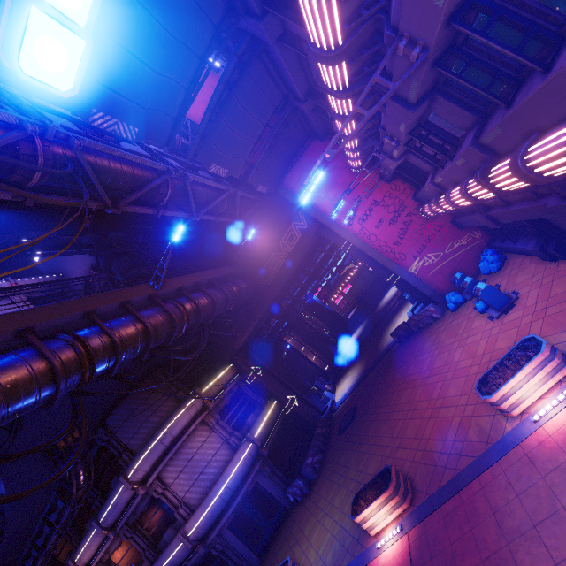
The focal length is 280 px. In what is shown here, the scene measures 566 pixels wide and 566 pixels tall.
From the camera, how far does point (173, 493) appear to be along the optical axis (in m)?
16.9

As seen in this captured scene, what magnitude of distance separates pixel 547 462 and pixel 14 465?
1966cm

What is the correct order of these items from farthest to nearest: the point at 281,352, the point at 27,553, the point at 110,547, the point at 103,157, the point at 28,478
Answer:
the point at 281,352 → the point at 110,547 → the point at 27,553 → the point at 28,478 → the point at 103,157

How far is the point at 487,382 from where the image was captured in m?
8.31

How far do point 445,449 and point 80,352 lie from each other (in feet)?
39.3

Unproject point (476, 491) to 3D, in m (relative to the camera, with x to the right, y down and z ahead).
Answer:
(4.97, 5.36, 7.28)

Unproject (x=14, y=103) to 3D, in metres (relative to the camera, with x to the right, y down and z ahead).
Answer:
(-7.19, -4.82, 7.58)

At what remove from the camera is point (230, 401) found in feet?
71.9

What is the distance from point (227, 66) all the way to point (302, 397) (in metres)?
23.4

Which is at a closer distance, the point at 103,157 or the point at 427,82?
the point at 427,82

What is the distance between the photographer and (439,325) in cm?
1589

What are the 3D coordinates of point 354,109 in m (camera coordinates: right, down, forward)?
(1.32, -3.23, 5.27)

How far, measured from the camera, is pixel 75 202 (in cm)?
694

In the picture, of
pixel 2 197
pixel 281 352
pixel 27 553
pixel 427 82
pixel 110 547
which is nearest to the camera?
pixel 427 82

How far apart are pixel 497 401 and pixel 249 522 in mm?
16475

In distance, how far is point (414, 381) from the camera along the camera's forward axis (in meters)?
14.2

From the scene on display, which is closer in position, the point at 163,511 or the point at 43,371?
the point at 43,371

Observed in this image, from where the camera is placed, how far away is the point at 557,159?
14.3ft

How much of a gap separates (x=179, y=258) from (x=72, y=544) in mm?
22198

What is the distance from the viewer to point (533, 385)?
7.37m

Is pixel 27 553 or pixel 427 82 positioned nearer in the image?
pixel 427 82

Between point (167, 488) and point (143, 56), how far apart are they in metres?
20.8

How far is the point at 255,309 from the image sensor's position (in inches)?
871
